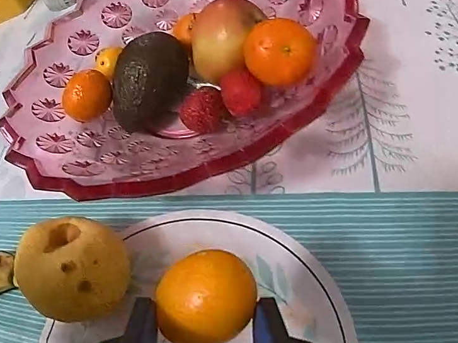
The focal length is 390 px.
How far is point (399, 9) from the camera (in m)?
0.293
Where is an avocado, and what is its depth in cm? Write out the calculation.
Pixel: (152, 68)
Edges: (112, 107), (182, 47)
Size in the image = √((182 - 112)² + (107 - 47)²) = 92 px
Actual size ≈ 6.8 cm
Distance = focal length · actual size / size in the image = 390 · 6.8 / 92 = 28.8 cm
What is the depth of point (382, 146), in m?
0.236
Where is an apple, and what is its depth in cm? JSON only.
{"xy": [222, 26], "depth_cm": 24.3}
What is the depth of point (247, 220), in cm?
24.1
